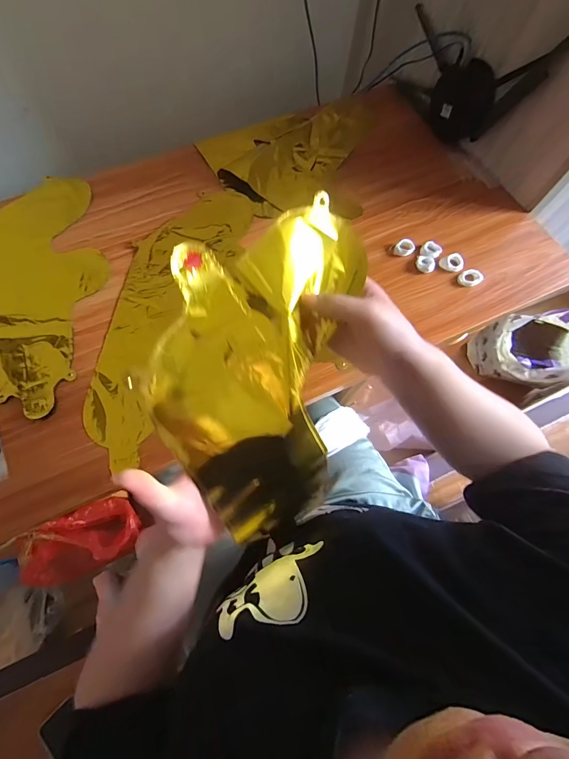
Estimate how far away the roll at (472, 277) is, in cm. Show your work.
Endpoints: (456, 278), (484, 278)
Real size ≈ 4.3 cm
Size in the image = 484 - 456 = 28 px
Focal length ≈ 340 px
Distance = focal length * real size / size in the image = 340 * 4.3 / 28 = 52.2 cm
